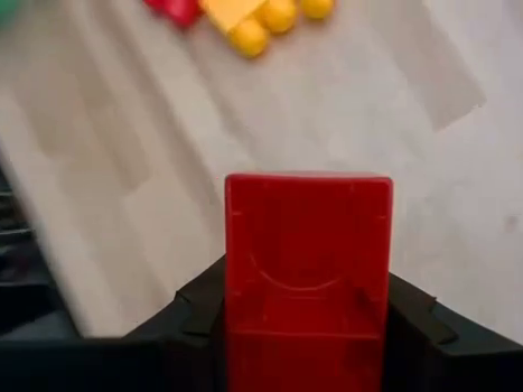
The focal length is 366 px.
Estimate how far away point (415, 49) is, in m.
0.305
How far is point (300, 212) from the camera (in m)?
0.072
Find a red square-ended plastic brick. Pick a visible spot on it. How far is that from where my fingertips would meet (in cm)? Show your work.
Where the fingertips would meet: at (301, 265), depth ≈ 10.9 cm
Red square-ended plastic brick: at (308, 269), depth ≈ 7.4 cm
Forward = object depth − fingertip depth = 7.4 − 10.9 = -3.5 cm
Right of the fingertips ≈ -0.2 cm
Down from the fingertips ≈ -0.5 cm
Total distance = √(forward² + right² + down²) = √((-3.5)² + (-0.2)² + (-0.5)²) = 3.5 cm
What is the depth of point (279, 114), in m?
0.325
